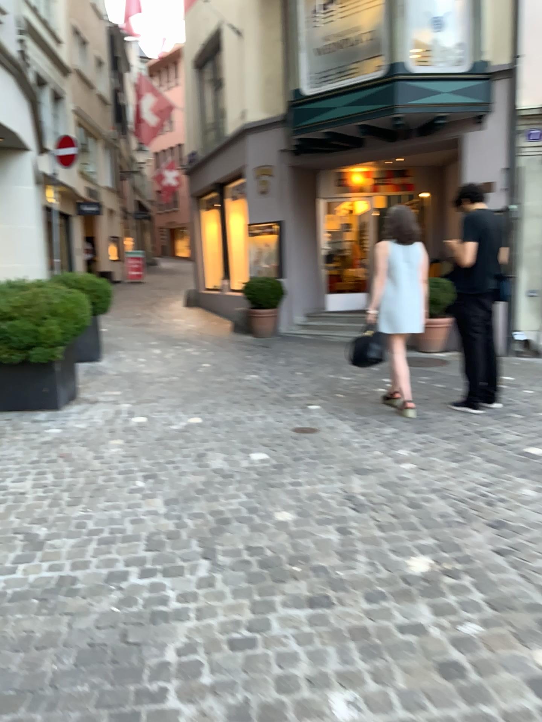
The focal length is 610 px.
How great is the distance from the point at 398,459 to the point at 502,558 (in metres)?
1.35

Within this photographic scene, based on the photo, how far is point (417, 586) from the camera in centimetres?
239

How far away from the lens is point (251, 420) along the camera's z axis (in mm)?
4902

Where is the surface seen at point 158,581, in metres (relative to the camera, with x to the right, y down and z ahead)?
(-0.45, 0.92, 2.45)

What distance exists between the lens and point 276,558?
8.65ft

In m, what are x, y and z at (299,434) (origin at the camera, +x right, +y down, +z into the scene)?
(0.22, 0.61, 4.52)

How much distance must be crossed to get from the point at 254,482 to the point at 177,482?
446 mm

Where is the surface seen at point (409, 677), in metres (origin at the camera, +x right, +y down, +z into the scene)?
(0.43, 1.00, 1.88)

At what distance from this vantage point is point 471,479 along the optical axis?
11.7ft

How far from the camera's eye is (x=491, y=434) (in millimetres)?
4492

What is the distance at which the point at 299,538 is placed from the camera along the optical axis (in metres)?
2.82

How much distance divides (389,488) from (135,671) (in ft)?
6.26

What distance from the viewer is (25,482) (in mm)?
3529

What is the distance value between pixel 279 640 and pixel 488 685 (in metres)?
0.67

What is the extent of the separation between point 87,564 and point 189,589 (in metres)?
0.51

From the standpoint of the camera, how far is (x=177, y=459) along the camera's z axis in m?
3.94

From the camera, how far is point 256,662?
1939mm
